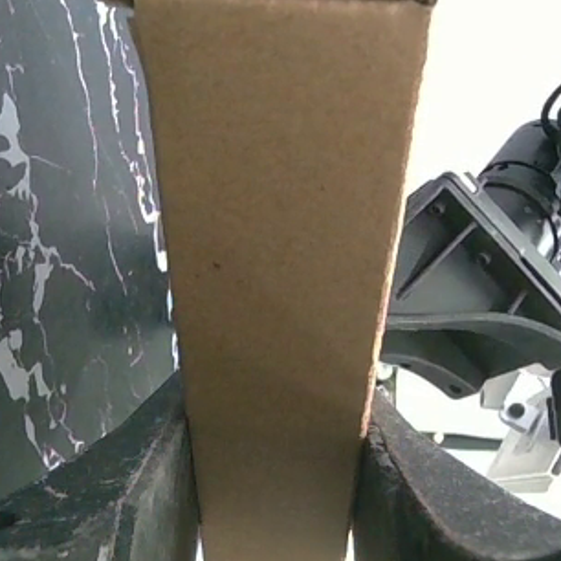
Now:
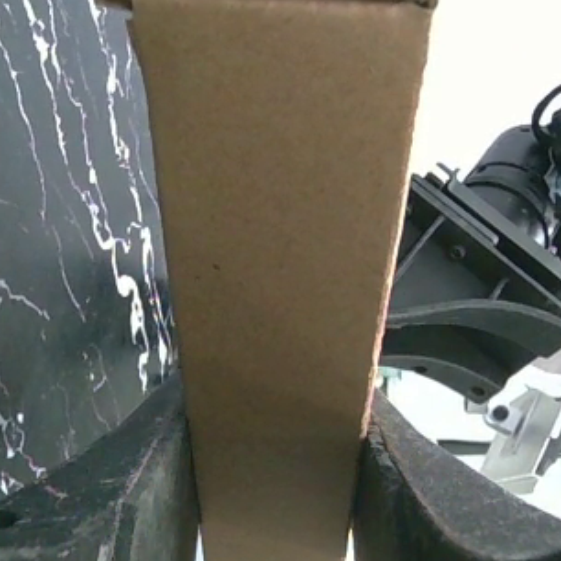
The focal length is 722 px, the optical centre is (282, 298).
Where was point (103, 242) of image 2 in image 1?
[147, 215]
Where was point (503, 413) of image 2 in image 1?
[519, 410]
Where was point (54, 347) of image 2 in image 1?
[97, 318]
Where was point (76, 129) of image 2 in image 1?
[128, 97]
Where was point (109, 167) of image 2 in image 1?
hidden
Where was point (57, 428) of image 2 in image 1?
[96, 401]
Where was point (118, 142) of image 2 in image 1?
hidden
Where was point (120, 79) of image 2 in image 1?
hidden
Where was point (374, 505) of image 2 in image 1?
on the gripper
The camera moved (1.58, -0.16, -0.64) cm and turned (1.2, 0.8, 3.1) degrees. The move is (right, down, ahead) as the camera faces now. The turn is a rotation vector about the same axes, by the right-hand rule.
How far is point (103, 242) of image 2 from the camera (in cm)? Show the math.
Same point in image 1: (147, 215)
Lens distortion: small
Corrected for the turn = (147, 215) rotated by (-1.2, -0.8, -3.1) degrees = (133, 238)
Parallax in x = 133 − 103 = 30 px
Pixels from centre = 133 − 282 = -149 px
Depth = (focal length × move right − pixels from centre × move ahead) ÷ parallax = (722 × 1.58 − (-149) × (-0.64)) ÷ 30 = (1140.76 − 95.36) ÷ 30 = 1045.4 ÷ 30 = 34.8 cm
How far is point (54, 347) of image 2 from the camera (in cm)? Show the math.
Same point in image 1: (97, 318)
Lens distortion: small
Corrected for the turn = (97, 318) rotated by (-1.2, -0.8, -3.1) degrees = (88, 344)
Parallax in x = 88 − 54 = 34 px
Pixels from centre = 88 − 282 = -194 px
Depth = (focal length × move right − pixels from centre × move ahead) ÷ parallax = (722 × 1.58 − (-194) × (-0.64)) ÷ 34 = (1140.76 − 124.16) ÷ 34 = 1016.6 ÷ 34 = 29.9 cm
